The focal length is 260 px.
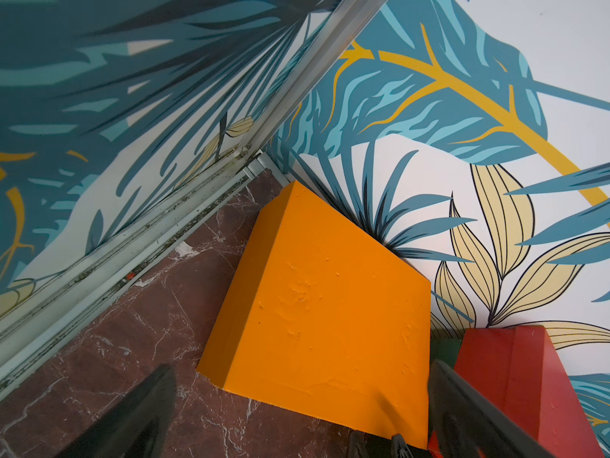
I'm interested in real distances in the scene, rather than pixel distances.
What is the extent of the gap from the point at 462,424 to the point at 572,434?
53.5 centimetres

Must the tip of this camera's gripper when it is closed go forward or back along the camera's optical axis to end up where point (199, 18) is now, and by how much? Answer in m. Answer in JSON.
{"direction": "forward", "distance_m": 0.045}

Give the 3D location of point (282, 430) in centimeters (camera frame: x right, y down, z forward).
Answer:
(-3.4, 28.1, 38.2)

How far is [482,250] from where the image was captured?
41.7 cm

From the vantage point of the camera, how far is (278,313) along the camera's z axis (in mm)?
296

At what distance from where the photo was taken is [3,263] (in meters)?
0.19

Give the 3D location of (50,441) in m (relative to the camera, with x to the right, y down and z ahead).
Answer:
(-0.250, 0.195, 0.247)

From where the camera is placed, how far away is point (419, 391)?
40.3 centimetres

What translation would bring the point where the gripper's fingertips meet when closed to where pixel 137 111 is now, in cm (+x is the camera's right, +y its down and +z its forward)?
(-10.8, -12.2, 6.9)

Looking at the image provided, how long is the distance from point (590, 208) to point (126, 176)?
1.696ft

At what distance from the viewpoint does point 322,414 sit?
29.3cm

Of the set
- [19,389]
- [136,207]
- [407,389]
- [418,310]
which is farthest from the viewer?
[418,310]

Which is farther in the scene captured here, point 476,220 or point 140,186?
point 476,220

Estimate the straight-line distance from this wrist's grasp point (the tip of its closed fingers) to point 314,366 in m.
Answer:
0.23

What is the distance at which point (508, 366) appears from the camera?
41.8cm

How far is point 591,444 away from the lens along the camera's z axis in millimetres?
438

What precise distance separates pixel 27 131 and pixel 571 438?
67.7 centimetres

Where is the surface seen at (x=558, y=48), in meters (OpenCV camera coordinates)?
(0.244, -0.163, 0.250)

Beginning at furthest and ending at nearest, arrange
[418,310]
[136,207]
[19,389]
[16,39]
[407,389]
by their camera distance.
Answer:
[418,310] → [407,389] → [136,207] → [19,389] → [16,39]

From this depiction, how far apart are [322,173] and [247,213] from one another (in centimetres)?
15.7

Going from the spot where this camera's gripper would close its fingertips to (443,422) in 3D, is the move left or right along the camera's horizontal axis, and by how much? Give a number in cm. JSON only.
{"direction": "right", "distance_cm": 4.8}

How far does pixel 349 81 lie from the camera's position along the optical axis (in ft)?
1.19

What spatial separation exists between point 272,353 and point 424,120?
334 mm

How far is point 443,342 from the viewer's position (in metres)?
0.54

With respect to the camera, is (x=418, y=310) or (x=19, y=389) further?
(x=418, y=310)

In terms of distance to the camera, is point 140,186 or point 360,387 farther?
point 360,387

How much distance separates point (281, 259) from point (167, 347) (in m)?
0.18
